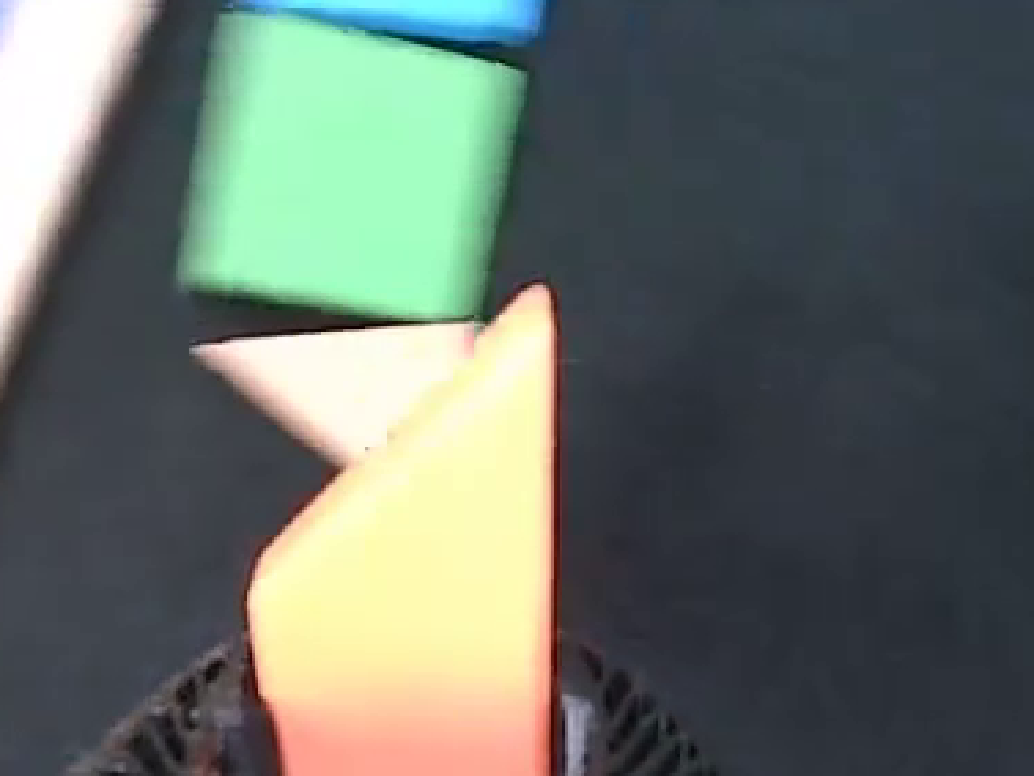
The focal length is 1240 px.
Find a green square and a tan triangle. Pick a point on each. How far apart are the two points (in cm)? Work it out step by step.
Green square: pixel (352, 149), depth ≈ 17.1 cm
Tan triangle: pixel (341, 385), depth ≈ 17.4 cm
Difference in the image plane ≈ 3.2 cm
Depth difference = 17.4 - 17.1 = 0.3 cm
Distance = √(difference in the image plane² + depth difference²) = √(3.2² + 0.3²) = 3.2 cm
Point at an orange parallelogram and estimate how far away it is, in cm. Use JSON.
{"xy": [401, 601], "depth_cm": 11.8}
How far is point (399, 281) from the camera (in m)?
0.17
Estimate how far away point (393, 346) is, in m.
0.17
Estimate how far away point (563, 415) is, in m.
0.18
